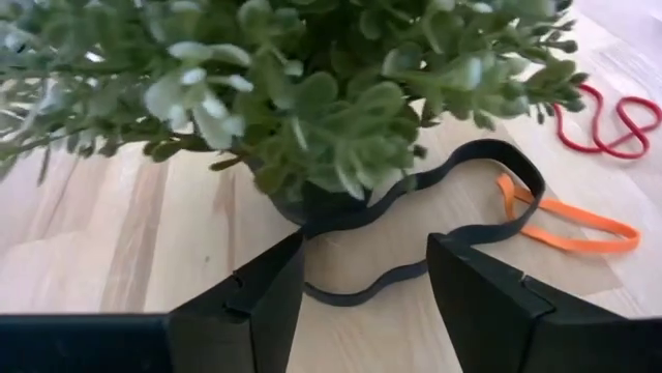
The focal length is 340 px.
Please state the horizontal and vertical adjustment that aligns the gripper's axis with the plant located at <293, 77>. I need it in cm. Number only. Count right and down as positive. -1.8, -5.3
